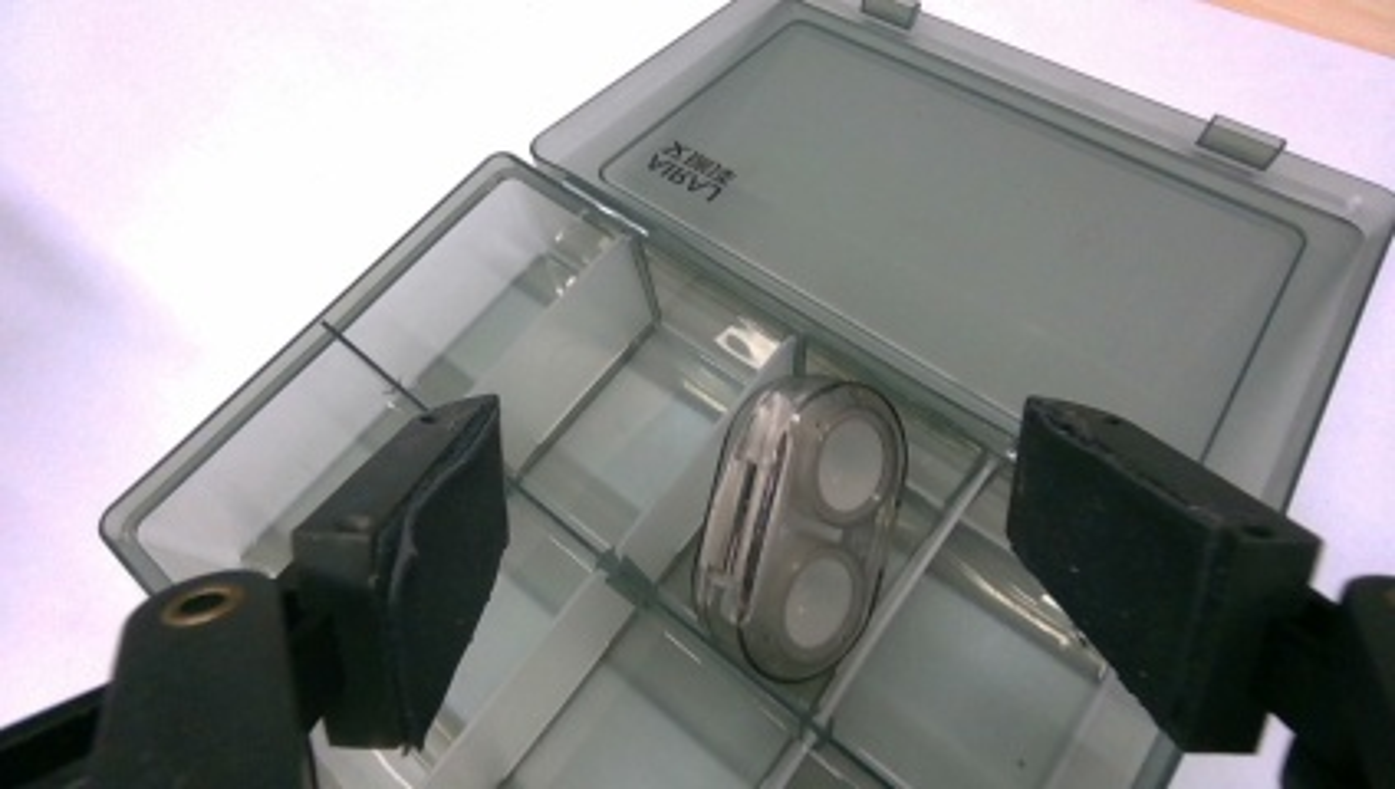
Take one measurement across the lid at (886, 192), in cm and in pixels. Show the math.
Actual size ≈ 21.5 cm
Endpoints: (605, 94), (1340, 352)
Size in pixels = √((1340 - 605)² + (352 - 94)²) = 779 px
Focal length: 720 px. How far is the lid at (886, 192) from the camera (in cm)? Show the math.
Distance from the camera = focal length × actual size / size in pixels = 720 × 21.5 / 779 = 19.9 cm
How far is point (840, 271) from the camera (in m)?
0.204
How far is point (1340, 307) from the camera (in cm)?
18.3
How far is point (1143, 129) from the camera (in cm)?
21.4
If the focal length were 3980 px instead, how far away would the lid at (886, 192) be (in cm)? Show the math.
Distance from the camera = focal length × actual size / size in pixels = 3980 × 21.5 / 779 = 109.8 cm
